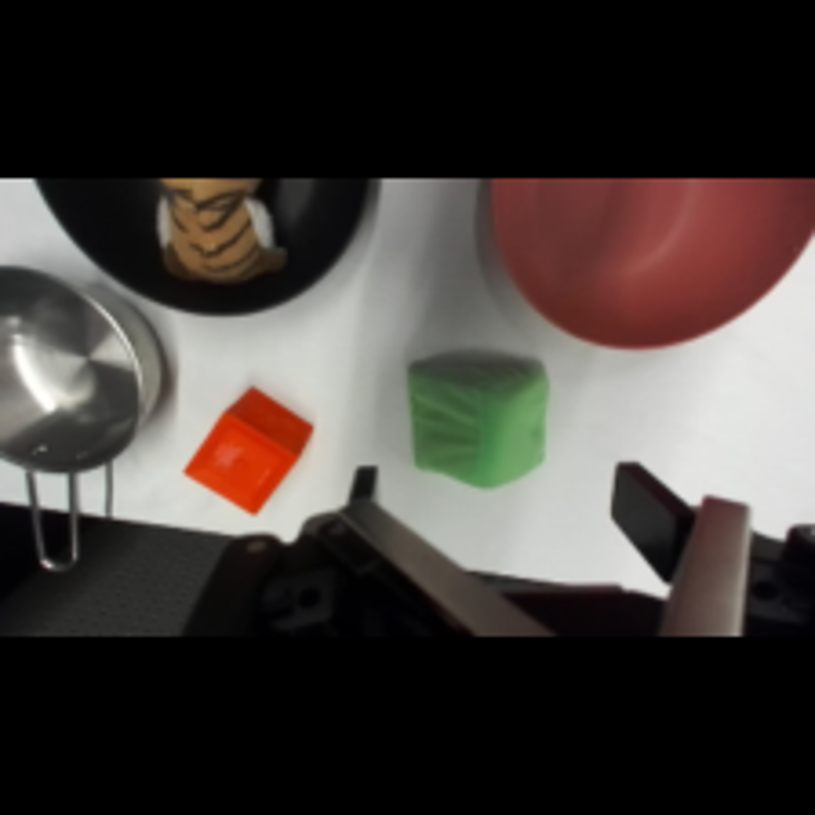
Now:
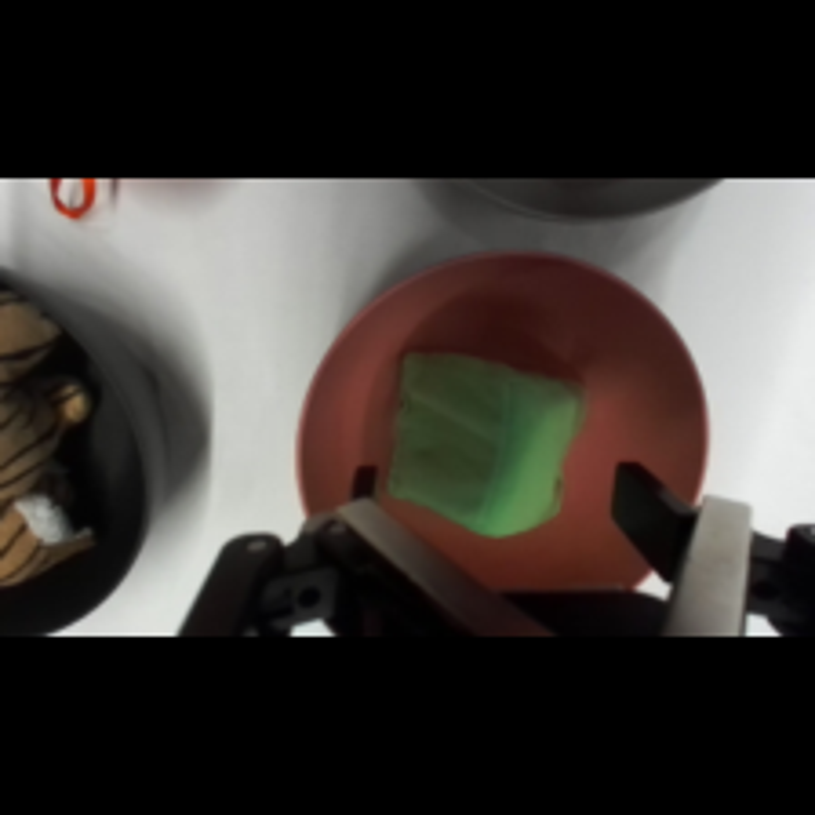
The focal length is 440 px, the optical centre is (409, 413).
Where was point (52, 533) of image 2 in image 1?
[266, 236]
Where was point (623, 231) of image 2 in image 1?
out of view
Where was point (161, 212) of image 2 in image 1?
out of view
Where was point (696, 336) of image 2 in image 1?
out of view
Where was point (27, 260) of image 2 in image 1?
out of view
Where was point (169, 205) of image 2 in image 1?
out of view
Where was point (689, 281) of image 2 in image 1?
out of view
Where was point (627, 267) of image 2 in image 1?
out of view
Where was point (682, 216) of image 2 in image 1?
out of view
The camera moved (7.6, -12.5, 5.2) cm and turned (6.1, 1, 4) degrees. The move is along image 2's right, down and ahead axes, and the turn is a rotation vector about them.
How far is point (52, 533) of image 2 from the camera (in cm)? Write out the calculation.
Same point in image 1: (266, 236)
Lens distortion: small
Corrected for the turn = (266, 236) rotated by (-6.1, -1, -4) degrees = (253, 298)
Shift in y = 298 - 533 = -235 px
Pixels from centre = 298 - 413 = -115 px
Depth = (focal length · move down - pixels from centre · move ahead) / shift = (440 · (-12.5) - (-115) · 5.2) / (-235) = (-5500 - (-598)) / (-235) = -4902 / (-235) = 20.9 cm
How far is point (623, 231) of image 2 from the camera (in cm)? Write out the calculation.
Same point in image 1: out of view, so can't triangulate
Estimated depth ≈ 22.1 cm
